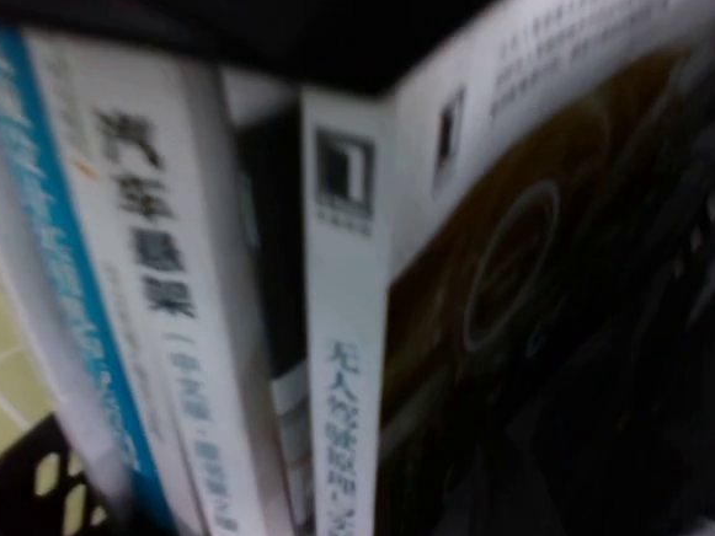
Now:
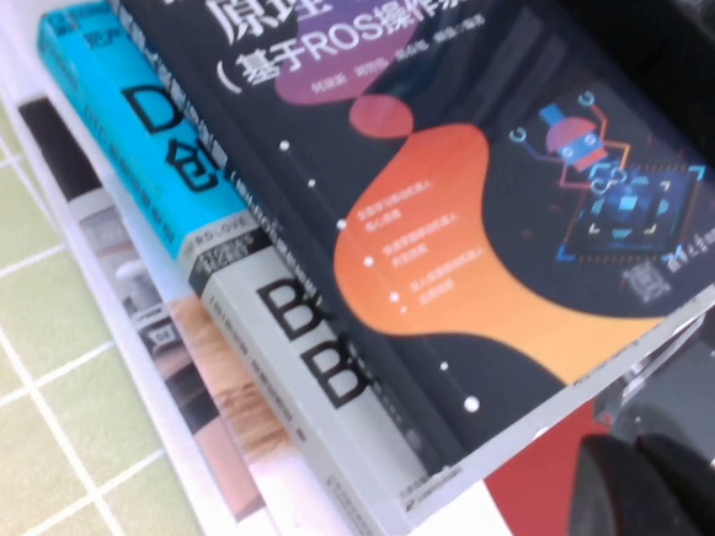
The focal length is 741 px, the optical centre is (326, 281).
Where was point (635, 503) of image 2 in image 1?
on the gripper
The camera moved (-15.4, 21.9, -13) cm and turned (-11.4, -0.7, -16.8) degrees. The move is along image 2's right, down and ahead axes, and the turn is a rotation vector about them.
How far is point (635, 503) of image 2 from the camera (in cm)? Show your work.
Same point in image 1: it moves with the camera, so can't triangulate
Estimated depth ≈ 9.1 cm
